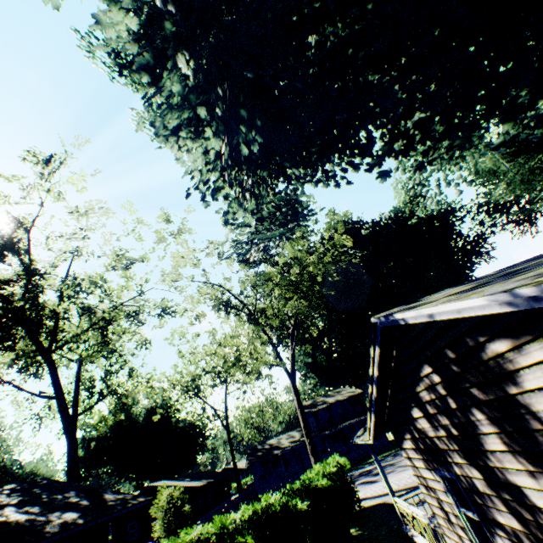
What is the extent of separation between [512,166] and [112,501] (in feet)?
113

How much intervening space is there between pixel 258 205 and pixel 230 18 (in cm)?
386

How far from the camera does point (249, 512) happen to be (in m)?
17.0

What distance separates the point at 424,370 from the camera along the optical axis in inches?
223

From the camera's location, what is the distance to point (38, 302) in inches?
538

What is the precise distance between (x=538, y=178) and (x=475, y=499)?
1140 inches

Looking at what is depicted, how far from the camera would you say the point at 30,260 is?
15.2 meters

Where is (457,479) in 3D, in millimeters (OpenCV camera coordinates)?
(3998, 4471, 5828)

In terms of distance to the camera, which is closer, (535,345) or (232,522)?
(535,345)

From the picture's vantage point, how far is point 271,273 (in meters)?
23.7

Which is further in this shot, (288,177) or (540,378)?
(288,177)

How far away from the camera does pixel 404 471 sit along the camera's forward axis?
2138 cm

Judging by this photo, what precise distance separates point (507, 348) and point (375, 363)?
3577 millimetres

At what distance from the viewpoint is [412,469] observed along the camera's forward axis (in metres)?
8.21

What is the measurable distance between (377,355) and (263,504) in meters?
17.5

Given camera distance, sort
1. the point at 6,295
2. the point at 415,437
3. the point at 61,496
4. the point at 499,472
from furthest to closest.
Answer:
the point at 6,295, the point at 61,496, the point at 415,437, the point at 499,472

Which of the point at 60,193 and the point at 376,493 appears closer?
the point at 60,193

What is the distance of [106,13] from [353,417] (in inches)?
1963

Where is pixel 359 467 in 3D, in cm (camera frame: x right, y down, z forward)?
(1045, 2328, 3231)

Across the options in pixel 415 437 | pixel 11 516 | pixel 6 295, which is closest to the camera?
pixel 415 437

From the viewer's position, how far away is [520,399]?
357 centimetres

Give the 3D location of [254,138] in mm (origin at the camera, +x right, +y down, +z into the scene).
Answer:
(-400, -3055, 6246)

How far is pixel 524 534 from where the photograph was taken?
4355 millimetres
